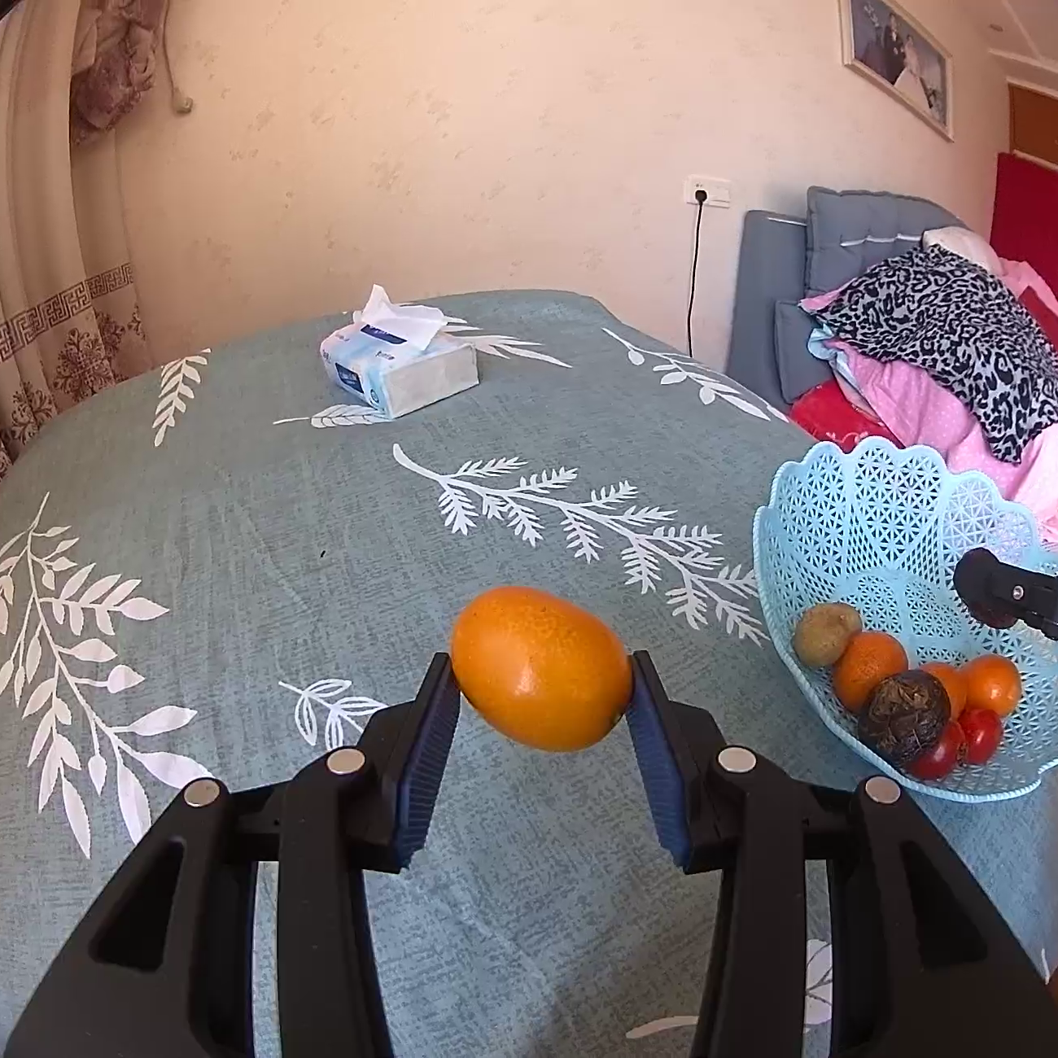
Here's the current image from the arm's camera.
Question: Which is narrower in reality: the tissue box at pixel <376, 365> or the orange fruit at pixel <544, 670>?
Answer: the orange fruit

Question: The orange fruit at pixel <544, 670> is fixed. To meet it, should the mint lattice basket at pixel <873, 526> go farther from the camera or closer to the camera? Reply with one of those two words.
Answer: closer

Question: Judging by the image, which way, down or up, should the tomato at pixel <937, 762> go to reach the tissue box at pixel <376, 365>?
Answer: up

